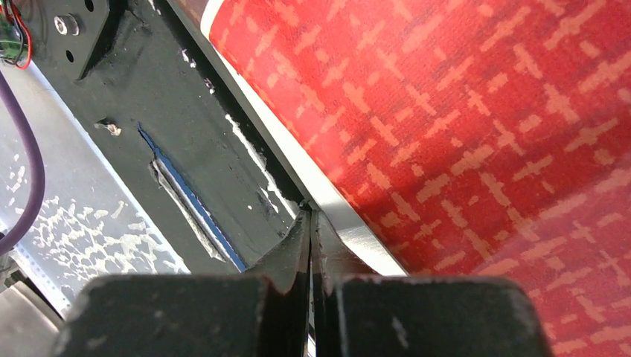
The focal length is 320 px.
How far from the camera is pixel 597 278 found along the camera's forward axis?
0.317 feet

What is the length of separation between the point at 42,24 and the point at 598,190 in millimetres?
255

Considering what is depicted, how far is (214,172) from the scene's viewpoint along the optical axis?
0.552ft

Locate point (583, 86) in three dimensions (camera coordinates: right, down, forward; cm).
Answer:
(6.7, -2.3, 7.9)

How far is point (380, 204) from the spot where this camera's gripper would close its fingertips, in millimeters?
45

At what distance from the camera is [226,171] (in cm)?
16.4

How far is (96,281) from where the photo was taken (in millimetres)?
35

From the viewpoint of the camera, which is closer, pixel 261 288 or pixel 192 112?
pixel 261 288

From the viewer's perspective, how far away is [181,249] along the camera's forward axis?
0.22 meters

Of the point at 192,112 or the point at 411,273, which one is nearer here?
the point at 411,273

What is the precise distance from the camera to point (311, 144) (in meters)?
0.12

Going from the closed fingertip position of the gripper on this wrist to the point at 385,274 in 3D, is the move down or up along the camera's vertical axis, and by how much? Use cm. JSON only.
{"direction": "down", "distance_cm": 2.7}

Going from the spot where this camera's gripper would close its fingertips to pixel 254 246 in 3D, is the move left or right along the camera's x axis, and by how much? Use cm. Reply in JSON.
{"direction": "left", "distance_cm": 3.2}

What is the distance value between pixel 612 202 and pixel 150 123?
0.636 ft

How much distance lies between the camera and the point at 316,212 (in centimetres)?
13.8

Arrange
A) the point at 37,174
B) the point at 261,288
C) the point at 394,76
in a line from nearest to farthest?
the point at 261,288, the point at 394,76, the point at 37,174

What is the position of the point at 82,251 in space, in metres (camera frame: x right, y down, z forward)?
(-0.231, 0.071, 0.319)

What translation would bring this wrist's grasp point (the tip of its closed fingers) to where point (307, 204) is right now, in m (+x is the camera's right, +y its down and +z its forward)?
(-0.001, -0.005, 0.001)

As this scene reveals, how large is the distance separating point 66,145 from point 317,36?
0.22m

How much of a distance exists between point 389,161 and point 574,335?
8.5 cm

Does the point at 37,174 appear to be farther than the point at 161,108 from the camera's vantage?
Yes

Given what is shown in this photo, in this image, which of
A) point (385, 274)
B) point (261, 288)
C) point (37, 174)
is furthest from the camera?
point (37, 174)

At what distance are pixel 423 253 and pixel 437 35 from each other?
7.1cm

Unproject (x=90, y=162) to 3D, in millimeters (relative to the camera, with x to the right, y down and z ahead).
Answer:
(-159, -12, 227)

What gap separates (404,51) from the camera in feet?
0.31

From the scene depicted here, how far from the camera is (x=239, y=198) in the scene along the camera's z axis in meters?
0.17

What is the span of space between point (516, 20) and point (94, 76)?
201 mm
